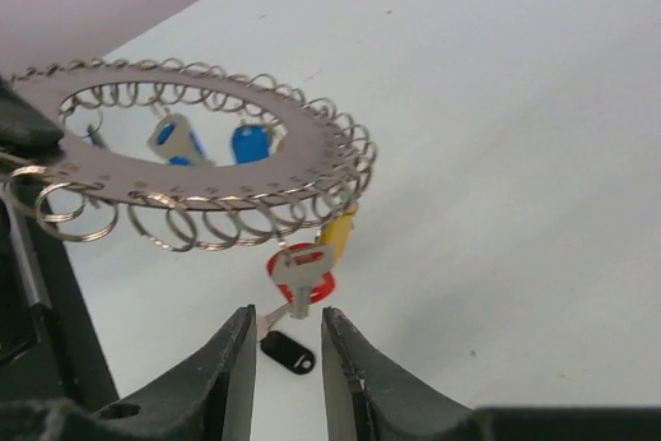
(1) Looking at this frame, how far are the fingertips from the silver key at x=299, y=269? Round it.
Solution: ~2 in
